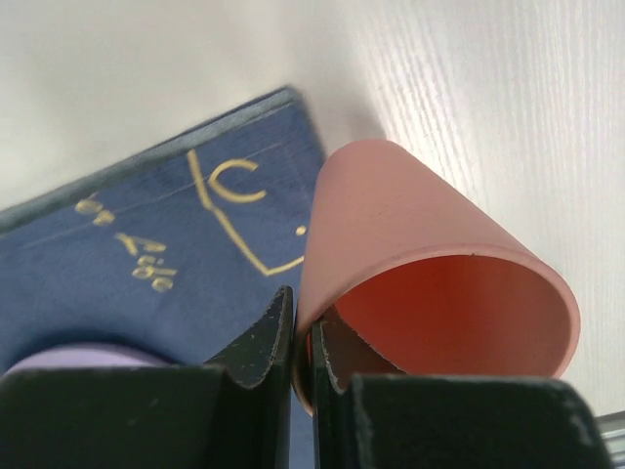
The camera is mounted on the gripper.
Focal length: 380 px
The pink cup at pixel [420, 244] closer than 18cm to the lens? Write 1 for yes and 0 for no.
1
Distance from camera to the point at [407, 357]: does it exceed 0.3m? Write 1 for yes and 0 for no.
0
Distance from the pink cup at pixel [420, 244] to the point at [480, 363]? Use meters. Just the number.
0.08
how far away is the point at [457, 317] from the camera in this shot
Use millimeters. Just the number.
167
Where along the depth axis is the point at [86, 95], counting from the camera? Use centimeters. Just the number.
23
